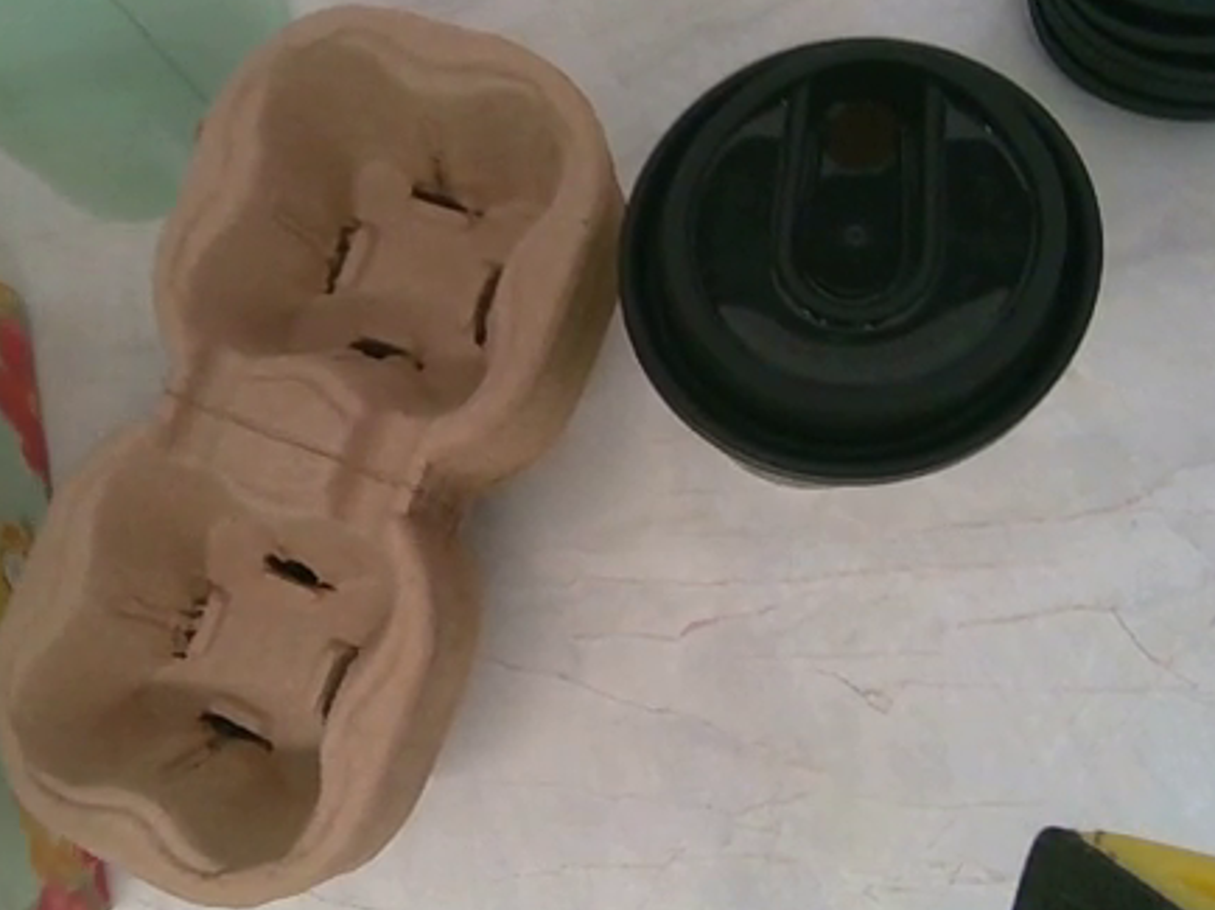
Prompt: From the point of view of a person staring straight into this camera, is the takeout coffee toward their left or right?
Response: left

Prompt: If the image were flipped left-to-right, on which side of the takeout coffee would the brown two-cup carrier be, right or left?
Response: right

